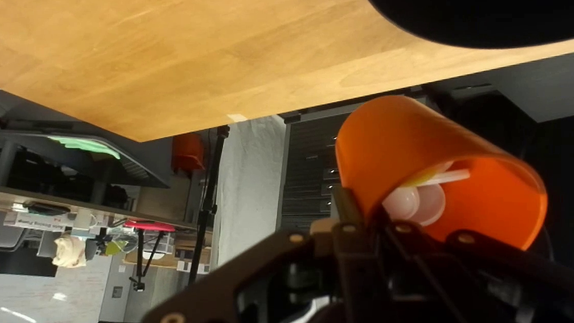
[request] Where along the depth axis is the orange cup located at (x=394, y=140), counting from the camera? No need to be exact. Reply in plain English.
[reply] It's 16 cm away.
[request] Along the viewing direction, how far away is the bowl located at (x=492, y=17)? No need to be exact. Reply in plain English.
[reply] Its depth is about 22 cm.
[request] Let me know whether point (x=342, y=93) is farther from the camera than 30 cm.
[reply] Yes
[request] Is the distance from the camera to point (x=537, y=86) smaller than the distance from the camera to point (x=146, y=44)?
[reply] No
[request] Straight-line distance, the bowl located at (x=492, y=17) to point (x=25, y=223)? No need to be exact. Reply in plain English.
[reply] It comes to 284 cm.
